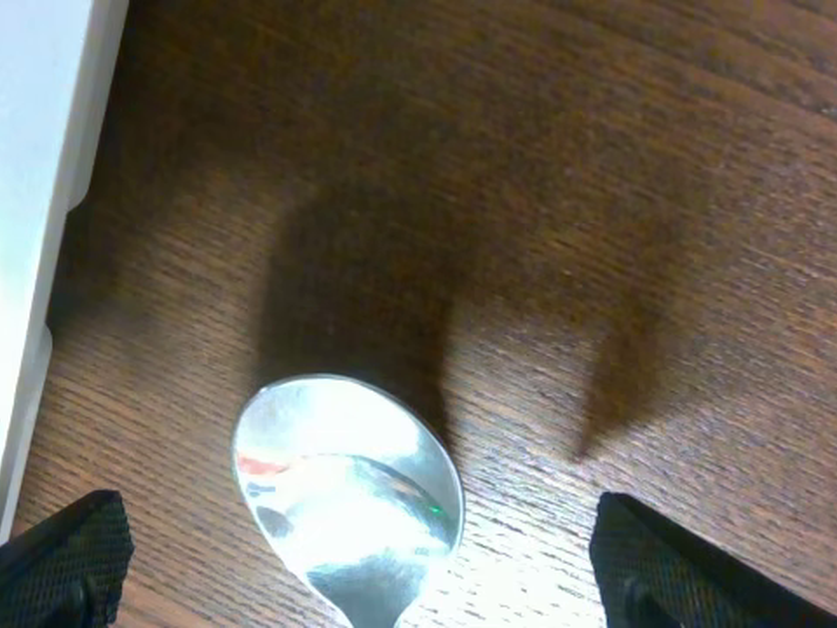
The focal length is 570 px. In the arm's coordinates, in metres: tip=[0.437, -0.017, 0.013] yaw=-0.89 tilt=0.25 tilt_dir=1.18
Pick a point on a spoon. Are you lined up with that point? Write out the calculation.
Spoon: at (351, 487)
Spot straight below the gripper: (362, 479)
Offset right in the image ~ -0.002 m
Offset up in the image ~ -0.002 m
Image right, in the arm's axes = (cos(yaw), sin(yaw)) = (cos(-0.89), sin(-0.89)) = (0.629, -0.777)
Image up, in the arm's axes = (-sin(yaw), cos(yaw)) = (0.777, 0.629)
Move = offset right * image right + offset up * image up = -0.002 * (0.629, -0.777) + (-0.002) * (0.777, 0.629) = (-0.003, 0.000) m
New position = tip + move = (0.437, -0.017) + (-0.003, 0.000) = (0.434, -0.017) m
Length of the move = sqrt((-0.003)**2 + 0.000**2) = 0.003 m
Lined up (within 0.02 m)? 0.003 < 0.02, so yes
